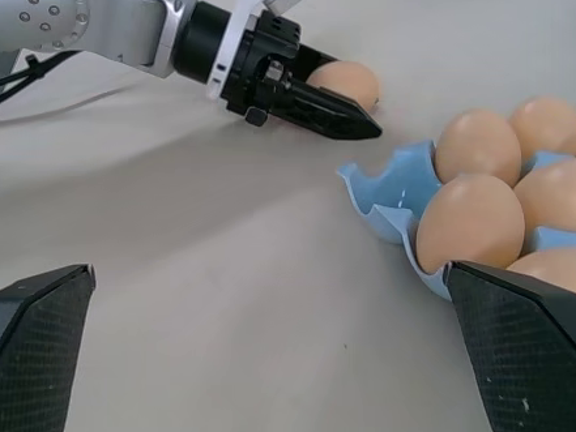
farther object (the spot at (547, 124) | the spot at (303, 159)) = The spot at (303, 159).
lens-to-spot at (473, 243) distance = 22.1 cm.
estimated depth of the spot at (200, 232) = 27.6 cm.
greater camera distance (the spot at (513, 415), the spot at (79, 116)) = The spot at (79, 116).
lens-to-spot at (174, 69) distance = 33.5 cm.
